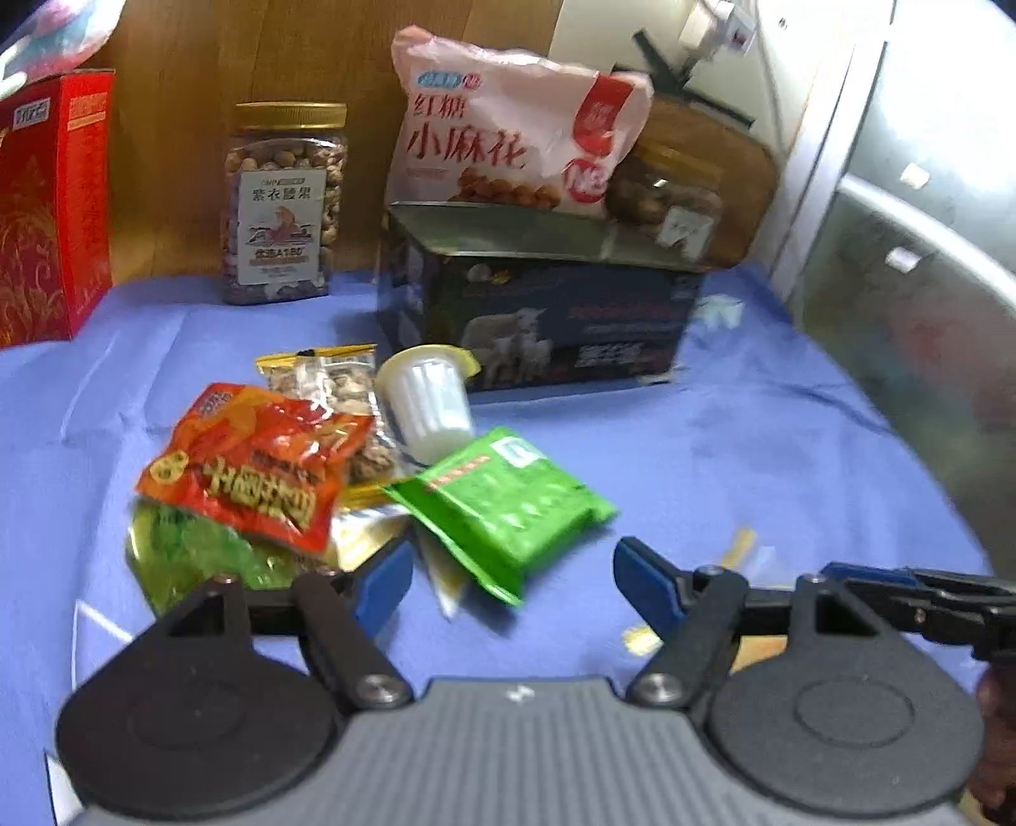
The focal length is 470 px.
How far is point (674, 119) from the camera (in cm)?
41.4
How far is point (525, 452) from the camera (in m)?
0.21
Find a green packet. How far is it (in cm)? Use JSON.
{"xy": [508, 502], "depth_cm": 18.5}
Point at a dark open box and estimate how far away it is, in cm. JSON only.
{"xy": [547, 305], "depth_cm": 25.6}
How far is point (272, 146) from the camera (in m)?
0.25
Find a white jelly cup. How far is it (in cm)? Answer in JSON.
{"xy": [429, 398], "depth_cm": 20.6}
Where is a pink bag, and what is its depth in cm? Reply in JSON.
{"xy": [508, 140], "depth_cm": 32.5}
